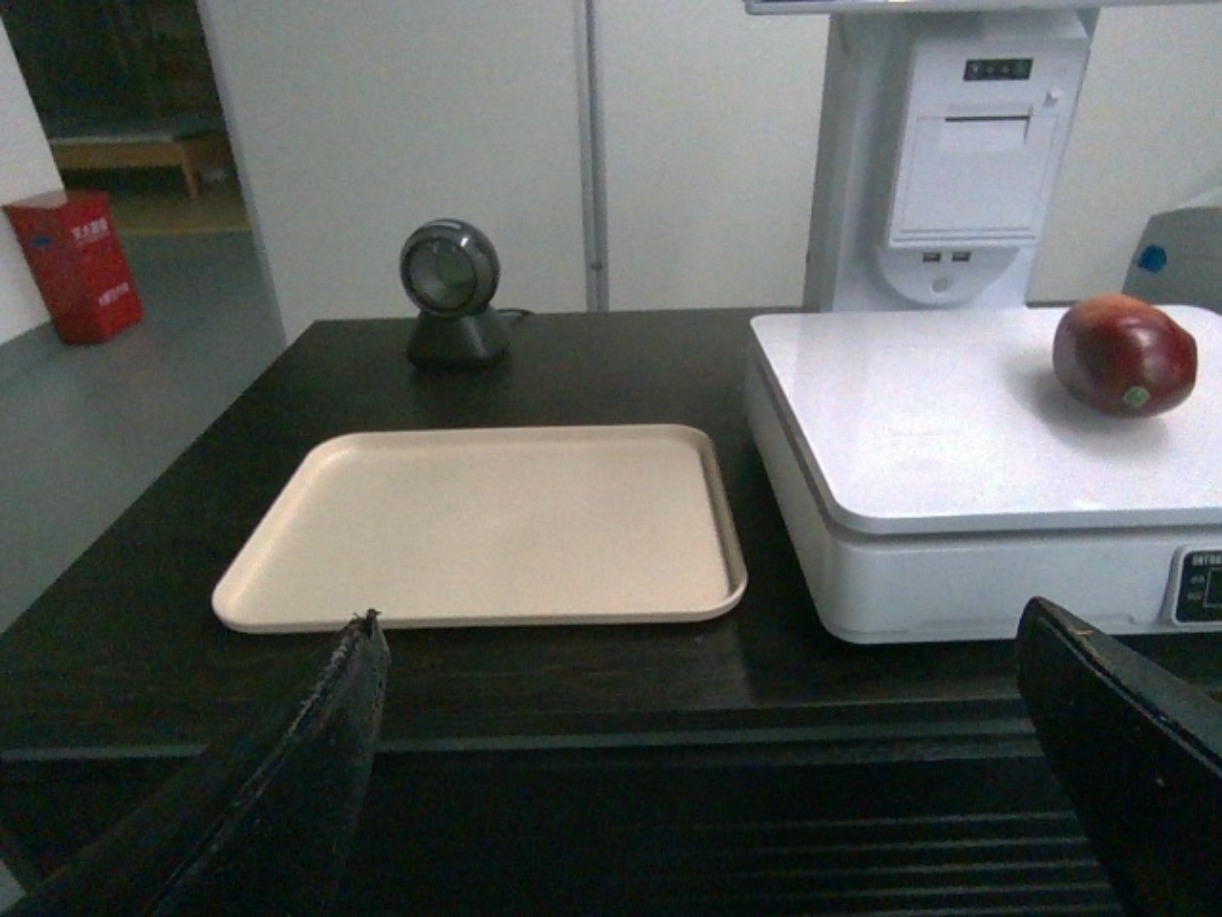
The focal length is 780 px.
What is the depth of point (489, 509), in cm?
52.5
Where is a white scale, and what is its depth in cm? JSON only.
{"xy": [905, 539], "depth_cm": 36.0}
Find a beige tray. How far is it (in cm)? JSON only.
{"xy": [531, 524], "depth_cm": 50.8}
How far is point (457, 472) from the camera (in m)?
0.569
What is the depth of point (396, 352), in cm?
78.6
